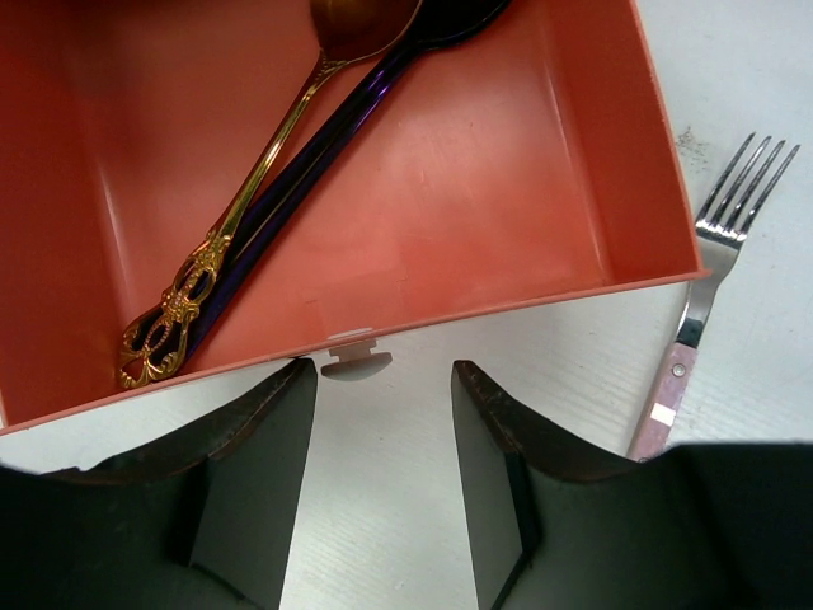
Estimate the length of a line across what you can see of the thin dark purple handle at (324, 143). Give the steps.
True span ≈ 11.9 cm
Endpoints: (204, 302), (404, 40)
Span in the image = √((404 − 204)² + (302 − 40)²) = 330 px
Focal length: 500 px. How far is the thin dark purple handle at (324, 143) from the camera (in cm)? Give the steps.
Distance = focal length × true span / span in the image = 500 × 11.9 / 330 = 18.0 cm
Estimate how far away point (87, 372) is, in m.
0.161
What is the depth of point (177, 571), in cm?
6.5
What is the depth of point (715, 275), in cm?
23.4
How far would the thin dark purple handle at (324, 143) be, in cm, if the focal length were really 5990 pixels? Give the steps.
Distance = focal length × true span / span in the image = 5990 × 11.9 / 330 = 216.0 cm
